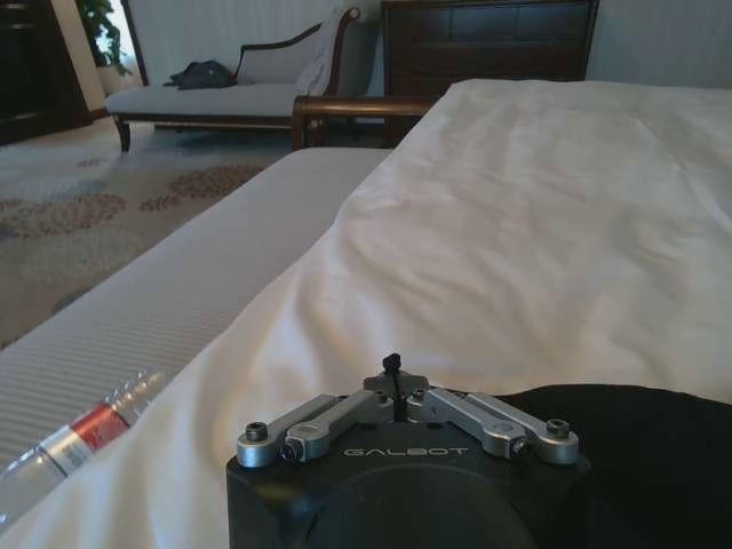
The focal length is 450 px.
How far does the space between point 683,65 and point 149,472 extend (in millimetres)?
3432

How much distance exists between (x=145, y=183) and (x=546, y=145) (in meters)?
2.39

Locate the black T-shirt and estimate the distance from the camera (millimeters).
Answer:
(641,456), 209 millimeters

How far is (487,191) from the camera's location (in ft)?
1.78

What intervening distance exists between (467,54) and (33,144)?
319.5 cm

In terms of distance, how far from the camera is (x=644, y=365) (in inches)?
11.06

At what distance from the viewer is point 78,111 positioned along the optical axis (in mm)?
3838

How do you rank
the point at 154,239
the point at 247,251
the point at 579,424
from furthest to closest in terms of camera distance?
1. the point at 154,239
2. the point at 247,251
3. the point at 579,424

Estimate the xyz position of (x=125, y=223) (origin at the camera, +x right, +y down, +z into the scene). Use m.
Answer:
(-1.105, -0.262, 2.051)

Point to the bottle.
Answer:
(79, 436)

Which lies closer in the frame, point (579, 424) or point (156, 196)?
point (579, 424)

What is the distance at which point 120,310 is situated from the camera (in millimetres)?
668

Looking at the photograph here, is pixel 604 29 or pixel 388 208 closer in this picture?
pixel 388 208

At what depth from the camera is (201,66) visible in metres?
3.19

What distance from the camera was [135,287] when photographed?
72.4 centimetres

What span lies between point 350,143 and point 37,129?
2.62 m

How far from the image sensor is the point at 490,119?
2.914 ft

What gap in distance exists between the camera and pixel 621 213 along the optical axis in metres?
0.48

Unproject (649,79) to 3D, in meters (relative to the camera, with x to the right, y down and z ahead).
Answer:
(1.716, -1.230, 2.737)
